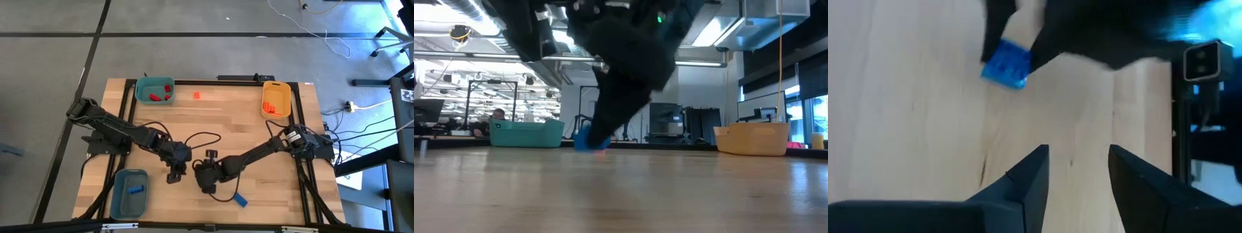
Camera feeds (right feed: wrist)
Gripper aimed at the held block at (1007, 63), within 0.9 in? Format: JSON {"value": false}
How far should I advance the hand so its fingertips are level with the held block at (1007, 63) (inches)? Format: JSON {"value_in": 3.6}
